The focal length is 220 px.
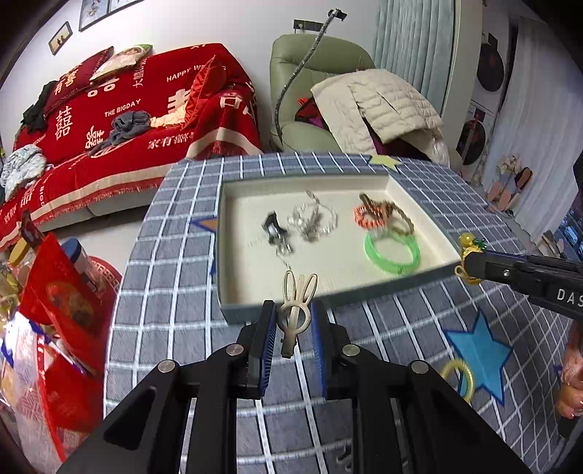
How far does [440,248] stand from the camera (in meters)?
0.273

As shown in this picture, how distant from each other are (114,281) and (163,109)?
1219 mm

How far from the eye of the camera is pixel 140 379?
145 mm

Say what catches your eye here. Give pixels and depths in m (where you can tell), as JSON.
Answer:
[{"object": "white jacket", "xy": [375, 106], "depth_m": 0.623}, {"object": "red-covered sofa", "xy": [130, 91]}, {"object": "grey tray", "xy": [251, 310], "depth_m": 0.184}, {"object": "beige rabbit-ear hair clip", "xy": [296, 306], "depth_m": 0.128}]

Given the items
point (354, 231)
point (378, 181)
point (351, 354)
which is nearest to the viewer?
point (351, 354)

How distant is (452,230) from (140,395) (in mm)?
436

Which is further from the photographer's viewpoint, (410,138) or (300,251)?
(410,138)

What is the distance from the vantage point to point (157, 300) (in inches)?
8.18

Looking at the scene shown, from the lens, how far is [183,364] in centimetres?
16.6

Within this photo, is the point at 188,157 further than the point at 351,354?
Yes

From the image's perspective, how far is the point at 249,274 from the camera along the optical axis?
0.239 m

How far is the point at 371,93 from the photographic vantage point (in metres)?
0.630

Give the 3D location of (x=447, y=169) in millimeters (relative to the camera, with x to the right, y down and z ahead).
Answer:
(467, -243, 538)

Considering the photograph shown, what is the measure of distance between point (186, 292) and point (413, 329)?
244mm

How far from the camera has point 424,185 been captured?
1.407 feet

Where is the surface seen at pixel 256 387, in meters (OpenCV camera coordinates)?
(-0.013, 0.047, 0.066)

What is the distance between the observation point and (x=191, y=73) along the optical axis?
101.1cm

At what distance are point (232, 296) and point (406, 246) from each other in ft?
0.762
